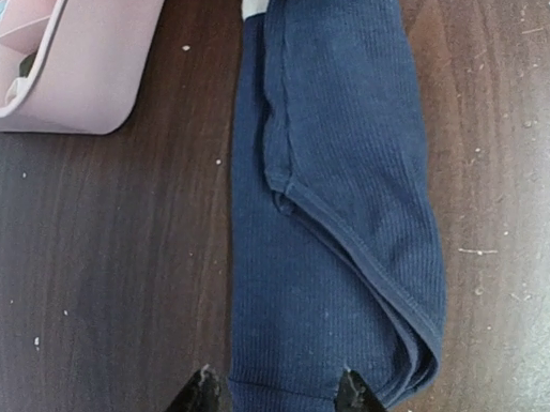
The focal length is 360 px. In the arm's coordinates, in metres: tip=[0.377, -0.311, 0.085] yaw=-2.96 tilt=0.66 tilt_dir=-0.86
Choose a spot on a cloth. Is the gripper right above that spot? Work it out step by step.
Cloth: pixel (339, 279)
Going straight down, the gripper lands at: (326, 340)
Offset right in the picture ~ 0.005 m
Offset up in the picture ~ 0.028 m
Picture right, in the arm's axes = (cos(yaw), sin(yaw)) = (cos(-2.96), sin(-2.96)) = (-0.984, -0.181)
Picture up, in the arm's axes = (-sin(yaw), cos(yaw)) = (0.181, -0.984)
Move = offset right * picture right + offset up * picture up = 0.005 * (-0.984, -0.181) + 0.028 * (0.181, -0.984) = (0.000, -0.028) m
New position = tip + move = (0.377, -0.311) + (0.000, -0.028) = (0.377, -0.339) m
Length of the move = sqrt(0.000**2 + (-0.028)**2) = 0.028 m
Lined up (within 0.02 m)? 0.028 >= 0.02, so no
